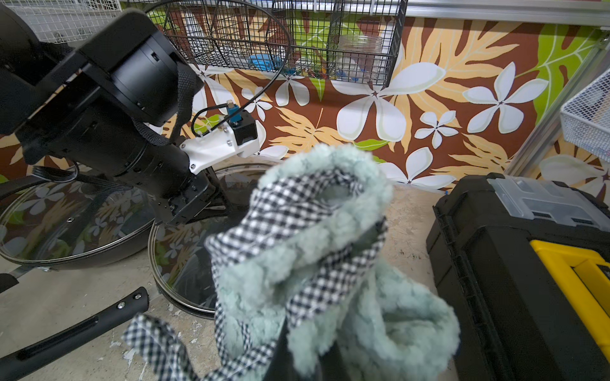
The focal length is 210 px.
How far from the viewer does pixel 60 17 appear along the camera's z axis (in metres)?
0.452

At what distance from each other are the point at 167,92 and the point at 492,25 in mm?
580

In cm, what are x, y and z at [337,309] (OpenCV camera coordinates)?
(1.0, 3.4, 6.6)

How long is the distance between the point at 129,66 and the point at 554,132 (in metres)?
0.745

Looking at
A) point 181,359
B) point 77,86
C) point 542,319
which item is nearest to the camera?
point 181,359

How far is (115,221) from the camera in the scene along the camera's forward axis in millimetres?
436

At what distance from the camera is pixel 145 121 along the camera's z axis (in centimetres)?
18.3

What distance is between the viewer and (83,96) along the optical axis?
0.529ft

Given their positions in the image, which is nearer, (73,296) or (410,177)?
(73,296)

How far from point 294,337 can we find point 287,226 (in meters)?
0.030

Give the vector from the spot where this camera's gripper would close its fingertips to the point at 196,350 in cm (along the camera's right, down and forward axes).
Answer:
(-16.4, 17.7, 23.0)

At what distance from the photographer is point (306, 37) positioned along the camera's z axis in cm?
51.3

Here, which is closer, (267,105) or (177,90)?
(177,90)

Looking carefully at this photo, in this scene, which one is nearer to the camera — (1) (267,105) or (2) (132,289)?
(2) (132,289)

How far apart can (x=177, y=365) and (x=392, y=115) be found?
0.610m

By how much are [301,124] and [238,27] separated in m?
0.276

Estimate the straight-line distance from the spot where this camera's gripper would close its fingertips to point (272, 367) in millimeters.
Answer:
34

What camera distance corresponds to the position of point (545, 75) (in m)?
0.436

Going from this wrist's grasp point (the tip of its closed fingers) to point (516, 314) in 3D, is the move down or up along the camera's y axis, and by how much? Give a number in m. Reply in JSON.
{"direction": "down", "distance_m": 0.072}

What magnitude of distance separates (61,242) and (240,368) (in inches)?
20.84

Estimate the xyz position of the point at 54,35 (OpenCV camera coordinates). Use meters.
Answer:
(-0.523, -0.301, 0.448)

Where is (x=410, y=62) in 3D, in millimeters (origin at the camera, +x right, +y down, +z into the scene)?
(244, -269, 486)

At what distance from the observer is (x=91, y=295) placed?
1.249ft

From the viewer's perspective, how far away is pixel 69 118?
160 millimetres

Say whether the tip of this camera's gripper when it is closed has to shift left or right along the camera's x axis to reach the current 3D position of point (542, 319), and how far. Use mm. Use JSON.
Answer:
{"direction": "right", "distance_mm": 228}

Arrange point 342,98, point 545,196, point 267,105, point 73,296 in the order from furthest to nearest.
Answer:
1. point 267,105
2. point 342,98
3. point 73,296
4. point 545,196

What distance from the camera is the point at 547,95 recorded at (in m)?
0.453
